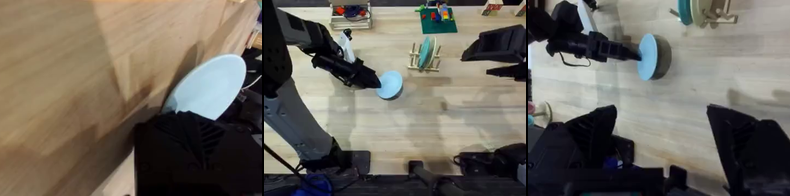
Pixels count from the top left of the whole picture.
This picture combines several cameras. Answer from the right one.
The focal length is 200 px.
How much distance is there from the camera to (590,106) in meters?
0.692

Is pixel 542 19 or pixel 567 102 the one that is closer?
pixel 542 19

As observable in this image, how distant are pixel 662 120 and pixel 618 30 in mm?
292

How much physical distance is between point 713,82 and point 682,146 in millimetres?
174

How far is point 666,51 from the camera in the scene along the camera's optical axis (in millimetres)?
491

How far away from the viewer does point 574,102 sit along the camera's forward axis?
75.0 cm

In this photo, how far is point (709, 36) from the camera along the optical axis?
42.4cm

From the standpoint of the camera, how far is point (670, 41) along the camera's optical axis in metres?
0.482

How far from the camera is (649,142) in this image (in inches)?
21.70

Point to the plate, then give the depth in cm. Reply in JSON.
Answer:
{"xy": [646, 56], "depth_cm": 49.8}

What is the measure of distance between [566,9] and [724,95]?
42.8 centimetres

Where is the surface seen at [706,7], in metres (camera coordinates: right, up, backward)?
(0.089, 0.168, -0.368)

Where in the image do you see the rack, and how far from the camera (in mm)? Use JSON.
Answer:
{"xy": [708, 11], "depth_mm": 374}

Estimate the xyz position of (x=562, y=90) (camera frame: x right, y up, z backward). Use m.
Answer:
(-0.379, 0.031, -0.788)

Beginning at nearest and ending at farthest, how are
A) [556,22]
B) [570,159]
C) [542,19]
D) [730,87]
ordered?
[570,159]
[730,87]
[542,19]
[556,22]

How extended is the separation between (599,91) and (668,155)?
1.021ft

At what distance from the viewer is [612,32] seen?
59.6 cm

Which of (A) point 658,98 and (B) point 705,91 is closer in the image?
(B) point 705,91

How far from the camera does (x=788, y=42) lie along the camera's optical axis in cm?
34.3
